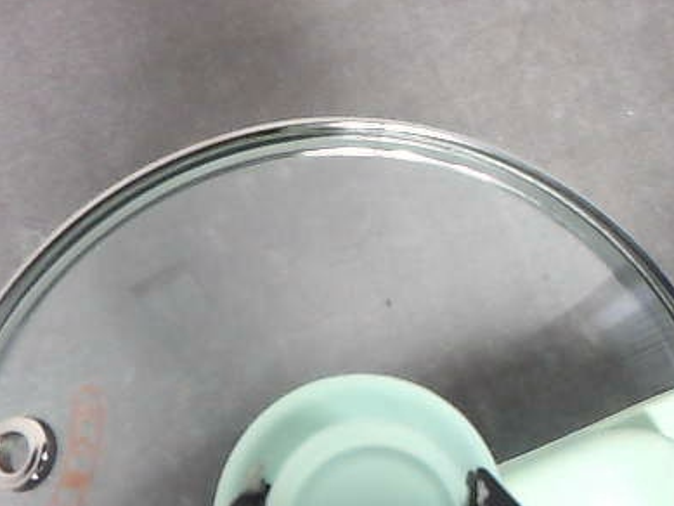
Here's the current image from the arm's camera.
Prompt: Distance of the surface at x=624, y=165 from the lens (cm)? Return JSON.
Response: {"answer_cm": 39}

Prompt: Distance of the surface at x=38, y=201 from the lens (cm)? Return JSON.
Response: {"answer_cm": 37}

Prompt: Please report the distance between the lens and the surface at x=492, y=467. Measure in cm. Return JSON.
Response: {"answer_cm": 12}

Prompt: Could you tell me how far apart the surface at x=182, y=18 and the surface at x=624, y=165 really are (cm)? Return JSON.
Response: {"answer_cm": 23}

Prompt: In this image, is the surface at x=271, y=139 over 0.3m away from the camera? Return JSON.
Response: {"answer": false}

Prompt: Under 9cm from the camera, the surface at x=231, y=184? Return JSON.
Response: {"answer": false}

